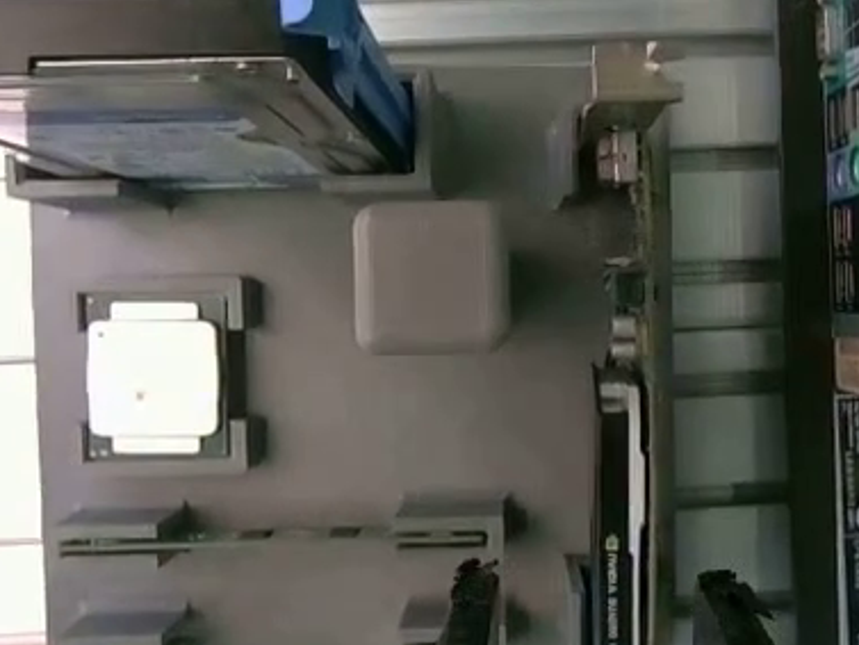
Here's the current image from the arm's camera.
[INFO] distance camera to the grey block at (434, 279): 16.9 cm.
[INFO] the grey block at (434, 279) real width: 2.8 cm.
